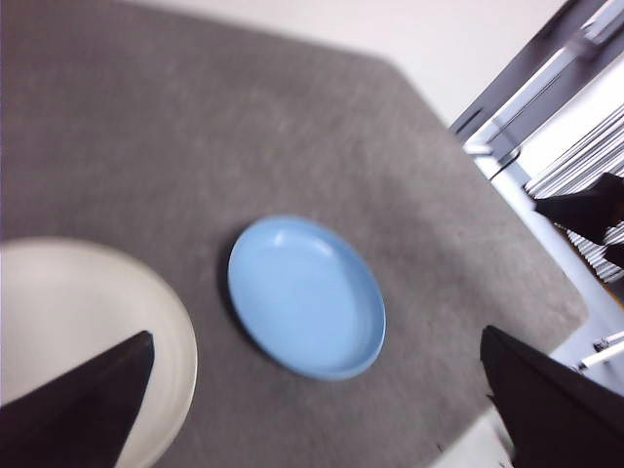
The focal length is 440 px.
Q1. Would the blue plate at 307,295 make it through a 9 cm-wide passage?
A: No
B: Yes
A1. A

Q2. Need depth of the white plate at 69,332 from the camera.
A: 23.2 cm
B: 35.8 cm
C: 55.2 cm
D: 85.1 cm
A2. B

